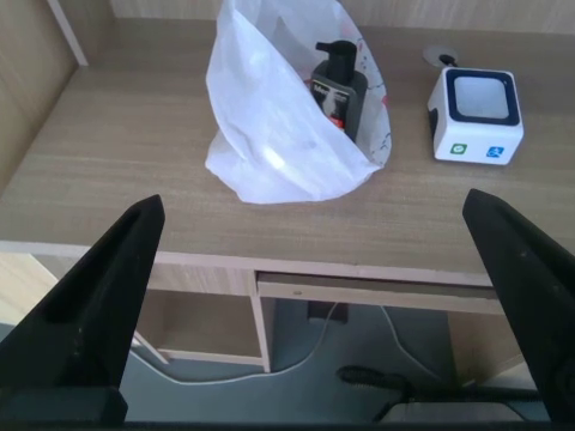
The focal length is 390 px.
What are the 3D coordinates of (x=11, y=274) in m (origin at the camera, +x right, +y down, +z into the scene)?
(-0.491, 0.106, 0.680)

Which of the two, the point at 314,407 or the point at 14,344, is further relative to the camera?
the point at 314,407

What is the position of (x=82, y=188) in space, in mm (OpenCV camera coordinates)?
(-249, -32, 469)

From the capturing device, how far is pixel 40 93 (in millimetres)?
550

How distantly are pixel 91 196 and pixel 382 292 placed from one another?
376 mm

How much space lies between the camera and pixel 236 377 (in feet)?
3.26

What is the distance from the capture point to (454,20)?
0.66 meters

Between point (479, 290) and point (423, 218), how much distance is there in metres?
0.12

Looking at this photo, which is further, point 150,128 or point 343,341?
point 343,341

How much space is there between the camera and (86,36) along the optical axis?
1.949ft

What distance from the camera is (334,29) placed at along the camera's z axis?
540mm

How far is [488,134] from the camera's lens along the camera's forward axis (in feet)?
1.54

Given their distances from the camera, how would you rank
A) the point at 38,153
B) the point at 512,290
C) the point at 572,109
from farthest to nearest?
the point at 572,109, the point at 38,153, the point at 512,290

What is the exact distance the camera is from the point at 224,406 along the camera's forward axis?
37.65 inches

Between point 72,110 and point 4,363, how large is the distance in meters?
0.57

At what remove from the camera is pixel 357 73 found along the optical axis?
449 millimetres

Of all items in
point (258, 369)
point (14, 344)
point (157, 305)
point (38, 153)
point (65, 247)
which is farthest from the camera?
point (258, 369)

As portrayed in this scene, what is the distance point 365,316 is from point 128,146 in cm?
81.1

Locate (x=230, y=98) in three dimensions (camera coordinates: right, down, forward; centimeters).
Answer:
(-6.3, -12.9, 43.8)

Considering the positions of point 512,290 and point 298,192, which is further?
point 298,192

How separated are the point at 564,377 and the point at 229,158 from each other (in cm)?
38.2

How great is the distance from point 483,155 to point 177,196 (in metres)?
0.37

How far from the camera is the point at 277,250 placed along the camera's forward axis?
0.43 m
